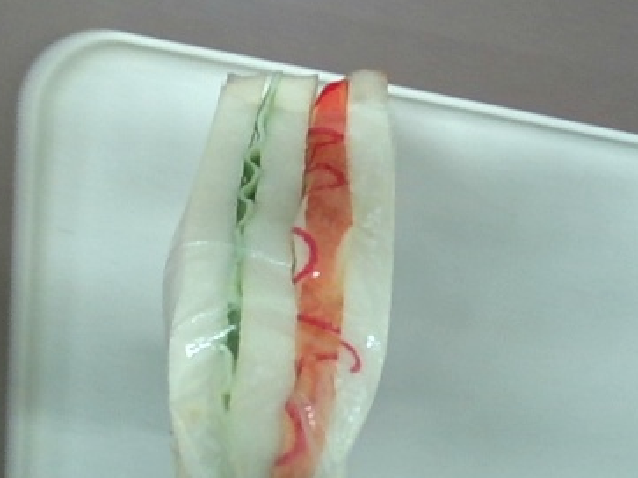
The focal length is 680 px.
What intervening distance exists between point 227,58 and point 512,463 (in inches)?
8.49

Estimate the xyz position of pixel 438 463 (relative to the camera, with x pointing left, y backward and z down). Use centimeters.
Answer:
(-5.5, -30.8, 10.3)

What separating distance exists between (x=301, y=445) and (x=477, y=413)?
178 millimetres

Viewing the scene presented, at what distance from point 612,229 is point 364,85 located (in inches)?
5.62

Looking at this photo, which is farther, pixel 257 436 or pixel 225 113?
pixel 225 113

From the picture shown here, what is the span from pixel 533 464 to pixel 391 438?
0.068 m

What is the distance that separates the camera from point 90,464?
307 millimetres

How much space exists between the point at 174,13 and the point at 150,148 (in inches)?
2.00

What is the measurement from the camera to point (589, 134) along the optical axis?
26.6cm

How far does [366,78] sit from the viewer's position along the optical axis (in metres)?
0.191

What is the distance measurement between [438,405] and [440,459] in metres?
0.029

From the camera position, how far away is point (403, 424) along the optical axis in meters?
0.302

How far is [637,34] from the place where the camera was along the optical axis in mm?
256

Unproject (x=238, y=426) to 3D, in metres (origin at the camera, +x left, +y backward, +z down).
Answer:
(0.017, -0.143, 0.040)

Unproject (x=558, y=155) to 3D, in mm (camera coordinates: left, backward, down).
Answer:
(-93, -268, -32)

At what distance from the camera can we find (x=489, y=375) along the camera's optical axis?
29.5cm

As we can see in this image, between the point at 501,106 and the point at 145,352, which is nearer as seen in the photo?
the point at 501,106

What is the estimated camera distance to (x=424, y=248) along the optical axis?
0.279 m

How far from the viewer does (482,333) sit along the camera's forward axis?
289mm

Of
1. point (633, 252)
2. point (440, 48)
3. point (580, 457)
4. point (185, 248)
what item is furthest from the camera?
point (580, 457)

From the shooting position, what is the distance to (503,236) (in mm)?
277

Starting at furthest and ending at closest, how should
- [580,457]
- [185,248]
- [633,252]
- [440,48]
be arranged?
1. [580,457]
2. [633,252]
3. [440,48]
4. [185,248]

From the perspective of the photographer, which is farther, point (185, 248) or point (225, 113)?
point (225, 113)
